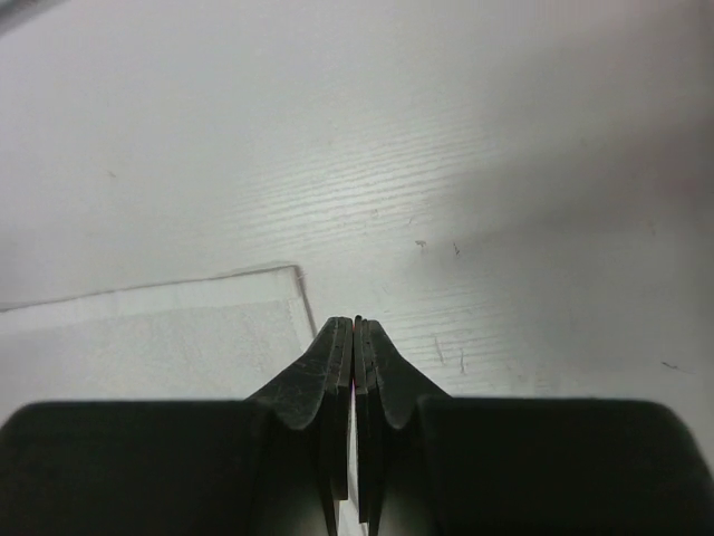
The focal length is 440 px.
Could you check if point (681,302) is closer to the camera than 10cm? no
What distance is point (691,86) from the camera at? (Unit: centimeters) That's 16.2cm.
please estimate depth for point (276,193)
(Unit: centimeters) That's 22.1cm.
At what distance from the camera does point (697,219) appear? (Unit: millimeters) 172mm from the camera.
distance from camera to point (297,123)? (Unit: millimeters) The camera is 209mm from point (297,123).
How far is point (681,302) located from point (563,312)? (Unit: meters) Straight line: 0.045m.
